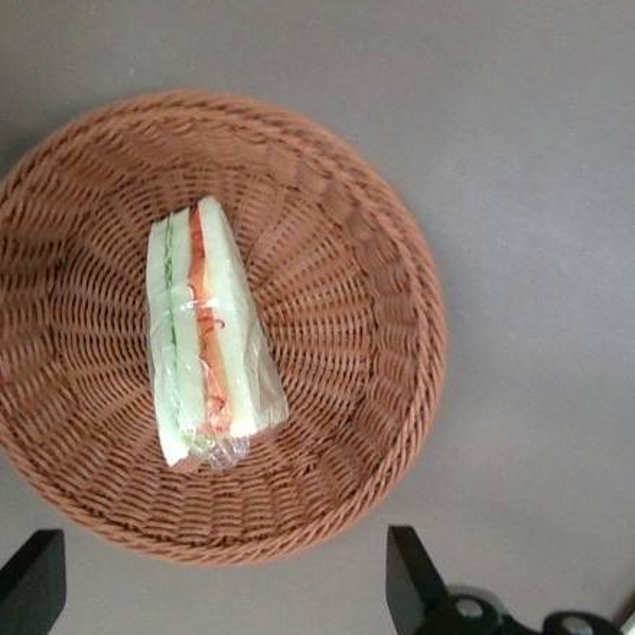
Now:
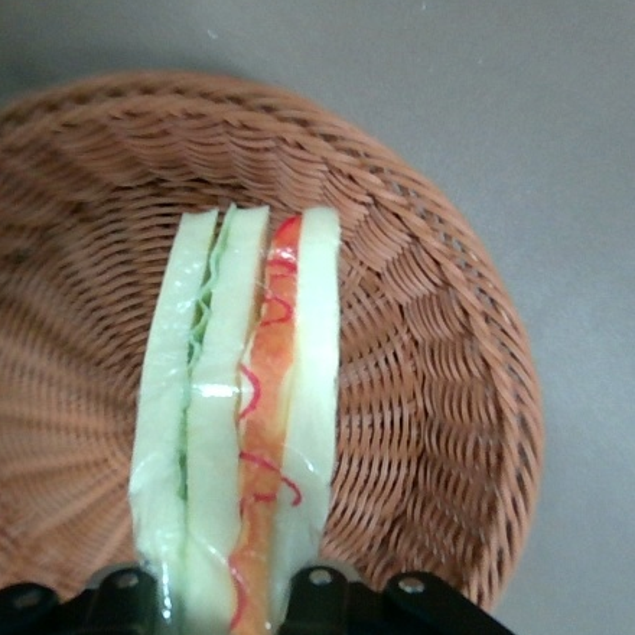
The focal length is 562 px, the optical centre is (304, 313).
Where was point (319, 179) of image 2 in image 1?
[229, 137]
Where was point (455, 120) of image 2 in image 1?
[311, 67]
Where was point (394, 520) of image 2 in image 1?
[373, 357]
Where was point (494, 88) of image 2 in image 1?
[329, 36]
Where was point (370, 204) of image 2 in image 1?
[264, 140]
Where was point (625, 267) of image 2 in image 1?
[466, 124]
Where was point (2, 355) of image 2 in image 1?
[69, 336]
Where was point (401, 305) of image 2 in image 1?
[319, 203]
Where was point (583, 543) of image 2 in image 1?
[515, 331]
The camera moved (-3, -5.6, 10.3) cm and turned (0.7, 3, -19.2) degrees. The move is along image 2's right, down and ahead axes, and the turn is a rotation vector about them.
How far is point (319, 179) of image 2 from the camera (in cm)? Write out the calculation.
Match in image 1: (229, 137)
Lens distortion: small
Corrected for the turn = (229, 137) rotated by (-0.7, -3, 19.2) degrees = (261, 124)
Parallax in x = 261 − 319 = -58 px
Pixels from centre = 261 − 304 = -43 px
Depth = (focal length × move right − pixels from centre × move ahead) / parallax = (562 × (-3) − (-43) × 10.3) / (-58) = (-1686 − (-442.9)) / (-58) = -1243.1 / (-58) = 21.4 cm
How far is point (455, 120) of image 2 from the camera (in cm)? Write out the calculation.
Match in image 1: (311, 67)
Lens distortion: small
Corrected for the turn = (311, 67) rotated by (-0.7, -3, 19.2) degrees = (361, 87)
Parallax in x = 361 − 455 = -94 px
Pixels from centre = 361 − 304 = 57 px
Depth = (focal length × move right − pixels from centre × move ahead) / parallax = (562 × (-3) − 57 × 10.3) / (-94) = (-1686 − 587.1) / (-94) = -2273.1 / (-94) = 24.2 cm
